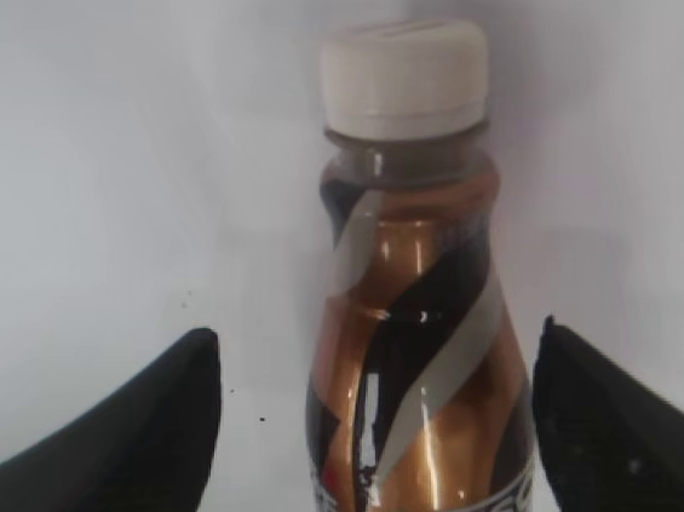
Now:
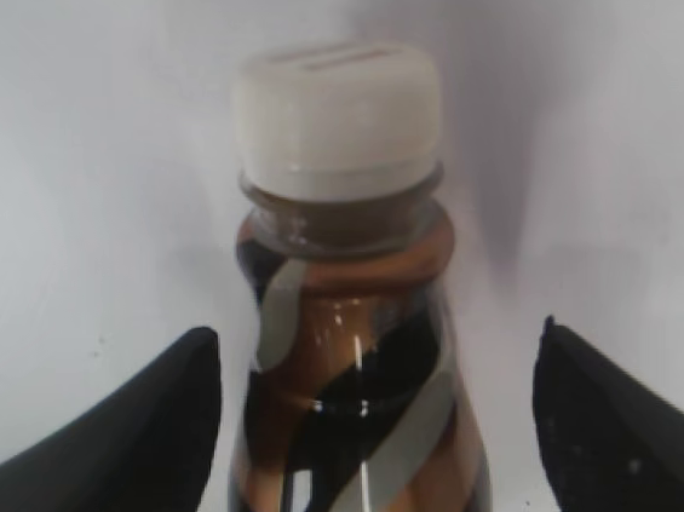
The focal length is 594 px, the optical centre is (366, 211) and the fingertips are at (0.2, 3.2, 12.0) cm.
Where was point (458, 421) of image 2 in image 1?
[503, 340]
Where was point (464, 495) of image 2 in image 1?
[509, 405]
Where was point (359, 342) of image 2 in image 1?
[422, 260]
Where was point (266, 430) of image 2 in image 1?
[344, 342]
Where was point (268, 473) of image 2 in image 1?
[344, 380]
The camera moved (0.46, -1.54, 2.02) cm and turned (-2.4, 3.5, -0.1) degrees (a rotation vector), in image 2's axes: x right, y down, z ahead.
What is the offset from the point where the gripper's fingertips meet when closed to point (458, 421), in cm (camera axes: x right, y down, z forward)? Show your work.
Match in image 1: (503, 340)
Lens distortion: small
Corrected for the turn = (503, 340) rotated by (2.4, -3.5, 0.1) degrees = (464, 313)
Shift in y = 313 - 421 = -108 px
Pixels from centre = 313 - 211 = 102 px
Depth = (focal length * move down - pixels from centre * move ahead) / shift = (594 * (-1.54) - 102 * 2.02) / (-108) = (-914.76 - 206.04) / (-108) = -1120.8 / (-108) = 10.4 cm
Right of the camera = (x - centre x) * depth / focal length = (458 - 366) * 10.4 / 594 = 1.6 cm
Down from the camera = (y - centre y) * depth / focal length = (421 - 211) * 10.4 / 594 = 3.7 cm
From the fingertips = (right, down, depth) - fingertips = (1.6, 3.7, 10.4) - (0.2, 3.2, 12.0) = (1.4, 0.5, -1.6) cm
Between the fingers? yes
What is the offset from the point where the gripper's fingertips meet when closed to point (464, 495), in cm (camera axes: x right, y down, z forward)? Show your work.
Match in image 1: (509, 405)
Lens distortion: small
Corrected for the turn = (509, 405) rotated by (2.4, -3.5, 0.1) degrees = (469, 376)
Shift in y = 376 - 495 = -119 px
Pixels from centre = 376 - 211 = 165 px
Depth = (focal length * move down - pixels from centre * move ahead) / shift = (594 * (-1.54) - 165 * 2.02) / (-119) = (-914.76 - 333.3) / (-119) = -1248.06 / (-119) = 10.5 cm
Right of the camera = (x - centre x) * depth / focal length = (464 - 366) * 10.5 / 594 = 1.7 cm
Down from the camera = (y - centre y) * depth / focal length = (495 - 211) * 10.5 / 594 = 5.0 cm
From the fingertips = (right, down, depth) - fingertips = (1.7, 5.0, 10.5) - (0.2, 3.2, 12.0) = (1.5, 1.8, -1.5) cm
Between the fingers? maybe
